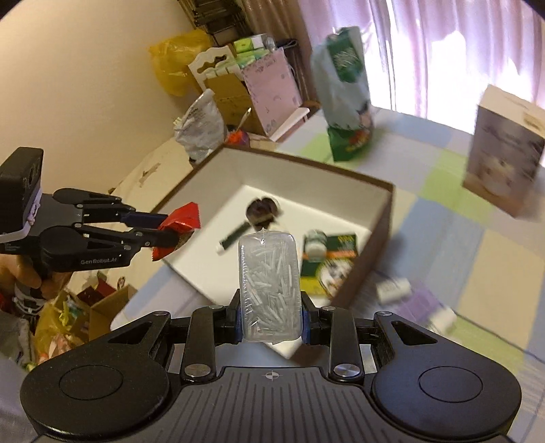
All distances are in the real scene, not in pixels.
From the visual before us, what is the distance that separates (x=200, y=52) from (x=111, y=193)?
1.05 meters

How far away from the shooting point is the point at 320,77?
1.200 feet

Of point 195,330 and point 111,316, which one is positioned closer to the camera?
point 195,330

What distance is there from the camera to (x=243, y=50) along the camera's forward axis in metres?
1.17

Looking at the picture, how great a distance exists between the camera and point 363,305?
33.5 centimetres

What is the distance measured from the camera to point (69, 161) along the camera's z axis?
3.726 ft

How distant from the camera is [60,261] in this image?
0.488 feet

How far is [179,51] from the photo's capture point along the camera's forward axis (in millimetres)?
1127

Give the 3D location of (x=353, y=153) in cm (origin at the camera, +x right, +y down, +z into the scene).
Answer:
(17.3, -17.6, 50.1)

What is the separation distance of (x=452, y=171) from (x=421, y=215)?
15.0 cm

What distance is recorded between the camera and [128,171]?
148.3 centimetres

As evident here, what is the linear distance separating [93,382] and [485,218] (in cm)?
51.8

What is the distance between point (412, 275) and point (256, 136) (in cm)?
109.7

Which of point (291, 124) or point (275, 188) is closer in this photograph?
point (275, 188)

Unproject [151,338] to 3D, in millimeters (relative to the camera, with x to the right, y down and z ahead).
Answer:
(-38, 32, 70)

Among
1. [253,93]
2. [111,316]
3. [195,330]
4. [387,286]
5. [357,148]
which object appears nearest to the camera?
[195,330]

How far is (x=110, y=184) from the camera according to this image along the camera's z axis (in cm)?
141.5

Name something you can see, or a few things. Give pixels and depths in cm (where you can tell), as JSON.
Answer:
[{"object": "green packet", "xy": [335, 262], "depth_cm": 38.4}, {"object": "green bag", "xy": [344, 94], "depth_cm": 40.4}, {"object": "white carton", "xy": [504, 150]}, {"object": "red packet", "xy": [180, 222], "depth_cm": 23.8}, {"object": "checked tablecloth", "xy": [477, 244], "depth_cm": 31.7}]
